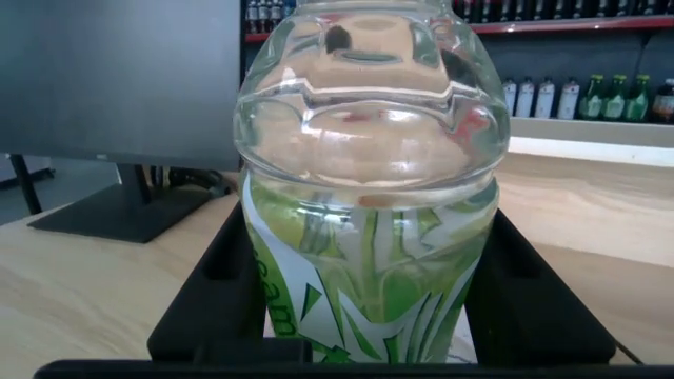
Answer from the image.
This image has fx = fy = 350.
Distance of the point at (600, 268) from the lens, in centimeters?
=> 44.6 cm
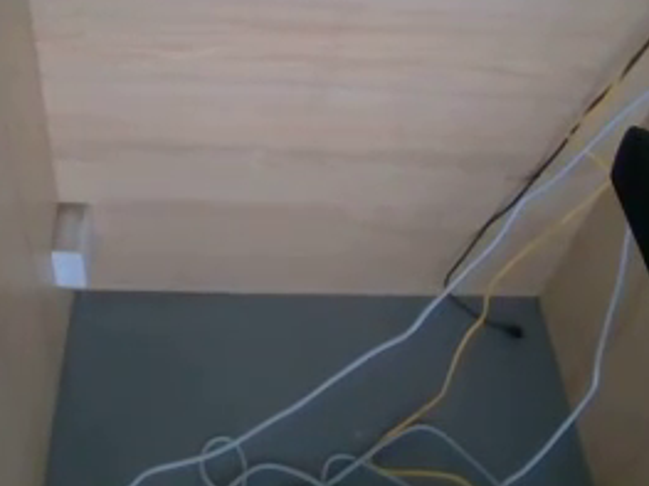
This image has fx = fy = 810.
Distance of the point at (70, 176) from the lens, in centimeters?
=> 104.0 cm
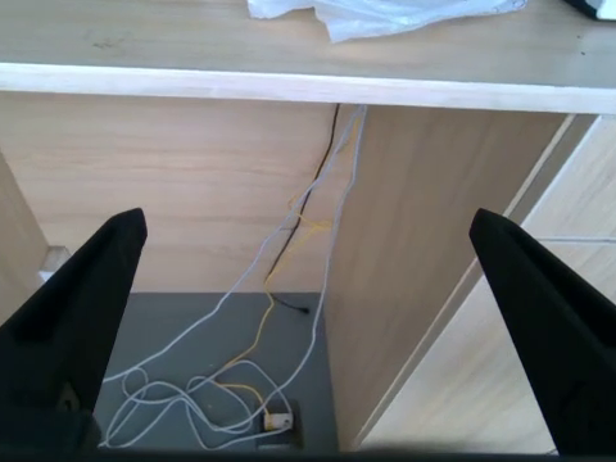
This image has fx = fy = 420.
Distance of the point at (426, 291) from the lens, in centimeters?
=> 56.9 cm
